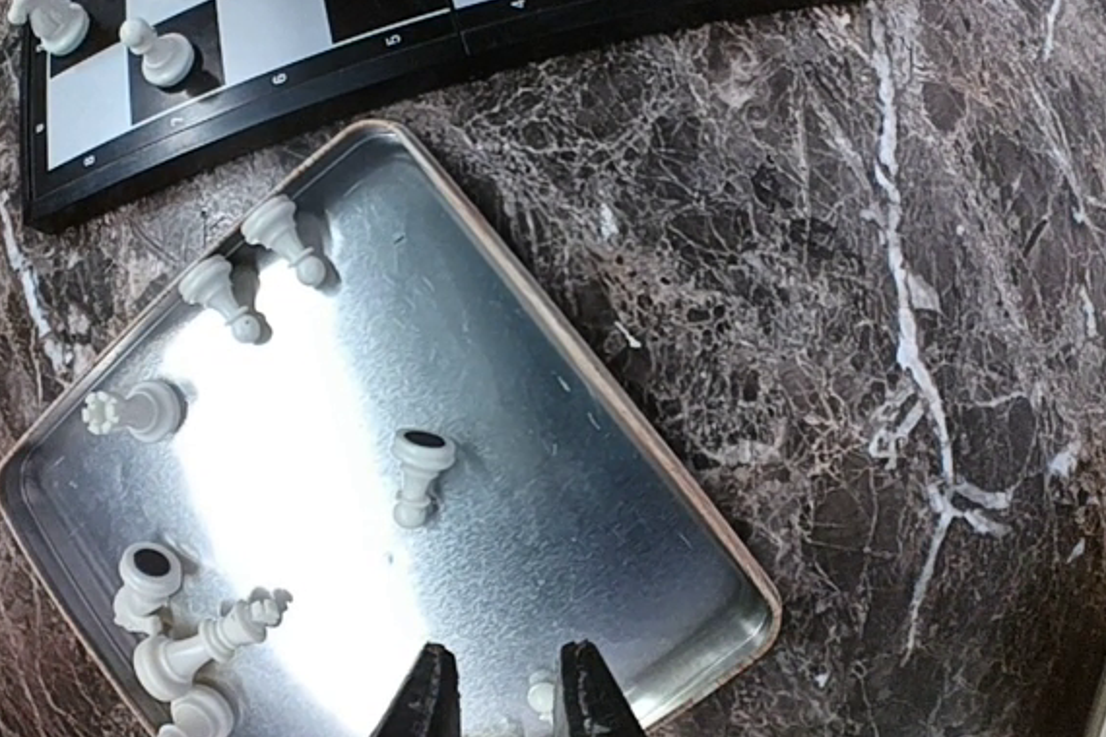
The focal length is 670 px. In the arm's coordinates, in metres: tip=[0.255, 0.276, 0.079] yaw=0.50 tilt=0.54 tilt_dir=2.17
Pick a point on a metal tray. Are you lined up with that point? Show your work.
Metal tray: pixel (571, 532)
Where the gripper would land: (522, 566)
Gap right in the picture ≈ 0.012 m
Gap up in the picture ≈ 0.009 m
Picture right, in the arm's axes = (cos(yaw), sin(yaw)) = (cos(0.50), sin(0.50)) = (0.878, 0.479)
Picture up, in the arm's axes = (-sin(yaw), cos(yaw)) = (-0.479, 0.878)
Move = gap right × picture right + gap up × picture up = 0.012 × (0.878, 0.479) + 0.009 × (-0.479, 0.878) = (0.006, 0.014) m
Goal = tip + move = (0.255, 0.276) + (0.006, 0.014) = (0.261, 0.290) m
Length of the move = √(0.006² + 0.014²) = 0.015 m
Lined up (within 0.02 m)? 0.015 < 0.02, so yes
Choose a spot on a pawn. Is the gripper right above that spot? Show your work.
Pawn: pixel (165, 53)
Where the gripper would land: (522, 566)
Gap right in the picture ≈ -0.094 m
Gap up in the picture ≈ 0.134 m
Picture right, in the arm's axes = (cos(yaw), sin(yaw)) = (cos(0.50), sin(0.50)) = (0.878, 0.479)
Picture up, in the arm's axes = (-sin(yaw), cos(yaw)) = (-0.479, 0.878)
Move = gap right × picture right + gap up × picture up = -0.094 × (0.878, 0.479) + 0.134 × (-0.479, 0.878) = (-0.147, 0.073) m
Goal = tip + move = (0.255, 0.276) + (-0.147, 0.073) = (0.108, 0.349) m
Length of the move = √((-0.147)² + 0.073²) = 0.164 m
Lined up (within 0.02 m)? 0.164 ≥ 0.02, so no
